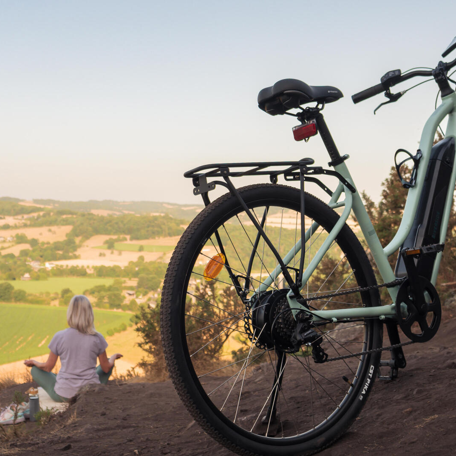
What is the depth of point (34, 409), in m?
4.609
